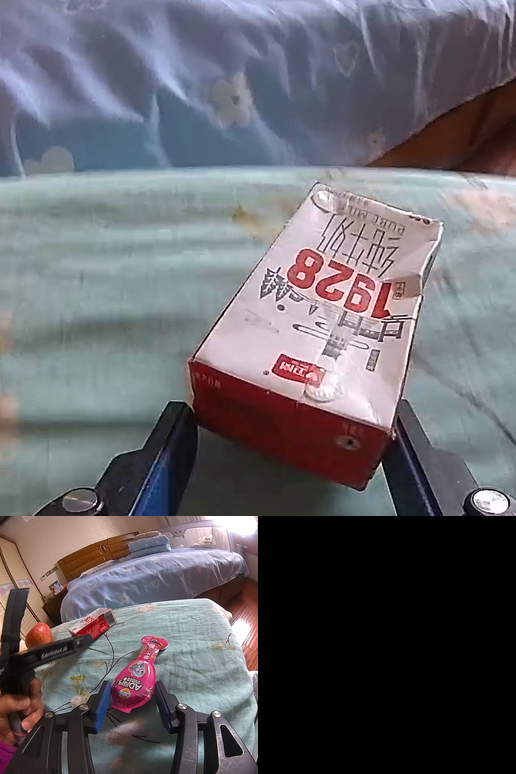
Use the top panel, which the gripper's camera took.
Q1. Which of the bed near <191, 39> and the carton near <318, 324> is at the greater distance from the camera? Reply in plain English.
A1. That would be the bed.

Q2. Find the real distance, not the image one, between the bed near <191, 39> and the carton near <318, 324>. Use cm. Reply in plain English.
A2. Estimated: 26.0 cm.

Q3. What's the actual width across the carton near <318, 324>? Use cm. Reply in plain English.
A3. Roughly 4.6 cm.

